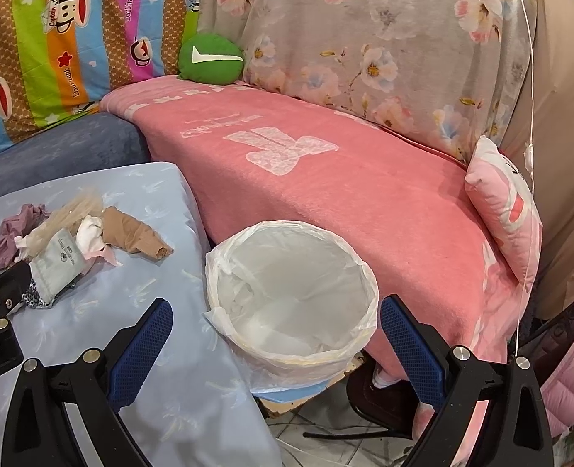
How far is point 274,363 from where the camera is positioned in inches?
10.17

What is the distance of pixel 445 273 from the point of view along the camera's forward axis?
385 mm

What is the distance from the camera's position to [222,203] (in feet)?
1.863

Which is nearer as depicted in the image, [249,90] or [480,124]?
[480,124]

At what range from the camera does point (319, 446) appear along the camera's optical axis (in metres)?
0.705

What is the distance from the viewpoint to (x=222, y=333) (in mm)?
274

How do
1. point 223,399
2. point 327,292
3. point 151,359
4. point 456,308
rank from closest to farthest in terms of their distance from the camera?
point 151,359 → point 223,399 → point 456,308 → point 327,292

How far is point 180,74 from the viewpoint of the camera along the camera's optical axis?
3.568 feet

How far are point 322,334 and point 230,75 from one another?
1253mm

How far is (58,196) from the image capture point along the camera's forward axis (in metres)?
0.395

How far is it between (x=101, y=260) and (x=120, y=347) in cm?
33.5

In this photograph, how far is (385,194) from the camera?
1.743 ft

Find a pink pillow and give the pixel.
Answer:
(504, 209)

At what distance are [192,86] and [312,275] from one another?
1.023 m

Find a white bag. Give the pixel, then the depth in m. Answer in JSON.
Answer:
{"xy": [290, 295], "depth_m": 0.526}

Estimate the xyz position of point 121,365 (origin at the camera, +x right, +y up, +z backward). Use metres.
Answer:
(-0.054, -0.044, -0.063)

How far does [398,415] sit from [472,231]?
1.525 feet

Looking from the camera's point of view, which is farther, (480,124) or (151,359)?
(480,124)

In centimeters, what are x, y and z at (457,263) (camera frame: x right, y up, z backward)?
(32.4, -5.7, -40.9)
